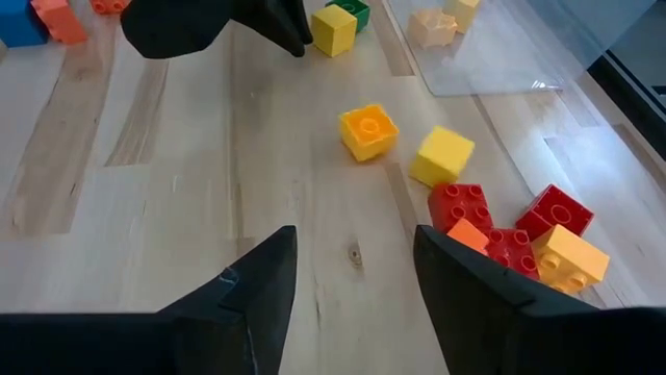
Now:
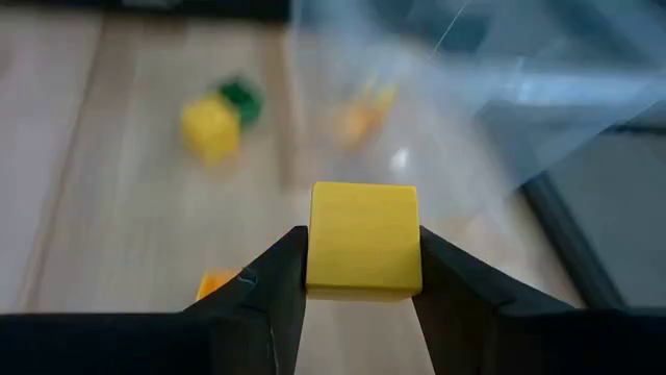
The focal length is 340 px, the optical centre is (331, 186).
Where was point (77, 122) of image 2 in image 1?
[239, 54]
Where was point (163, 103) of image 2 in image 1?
hidden
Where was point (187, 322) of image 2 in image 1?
on the gripper
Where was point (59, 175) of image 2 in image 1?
[237, 85]
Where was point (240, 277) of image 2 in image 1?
on the gripper
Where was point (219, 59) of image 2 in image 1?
hidden
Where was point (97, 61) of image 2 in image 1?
hidden
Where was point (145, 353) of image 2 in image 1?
on the gripper
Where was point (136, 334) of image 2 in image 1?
on the gripper
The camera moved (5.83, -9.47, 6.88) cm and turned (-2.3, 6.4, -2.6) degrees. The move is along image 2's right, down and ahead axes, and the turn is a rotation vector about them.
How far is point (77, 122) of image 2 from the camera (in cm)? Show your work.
In image 1: (239, 54)
Lens distortion: small
With the camera's turn undone = (239, 54) rotated by (2.3, -6.4, 2.6) degrees = (202, 28)
Shift in x = 202 - 77 = 125 px
Pixels from centre = 202 - 331 = -129 px
Depth = (focal length * move right - pixels from centre * move ahead) / shift = (340 * 5.83 - (-129) * 6.88) / 125 = (1982.2 - (-887.52)) / 125 = 2869.72 / 125 = 23.0 cm
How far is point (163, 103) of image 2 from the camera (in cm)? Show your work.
In image 1: hidden, so can't triangulate
Depth by eye ≈ 24.7 cm
